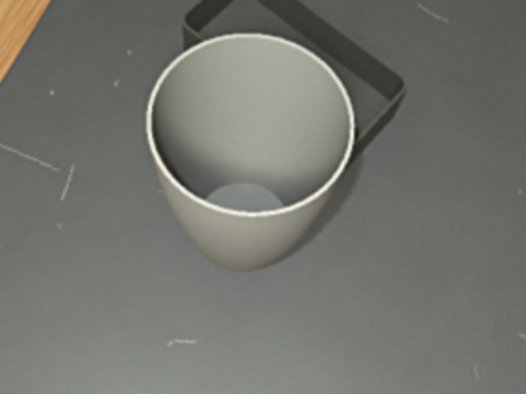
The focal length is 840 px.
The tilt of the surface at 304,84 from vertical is 3 deg.
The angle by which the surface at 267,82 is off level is 85 deg.
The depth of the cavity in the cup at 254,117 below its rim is 5.2 inches.
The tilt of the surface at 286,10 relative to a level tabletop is 88 deg.
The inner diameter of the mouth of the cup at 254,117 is 3.7 inches.
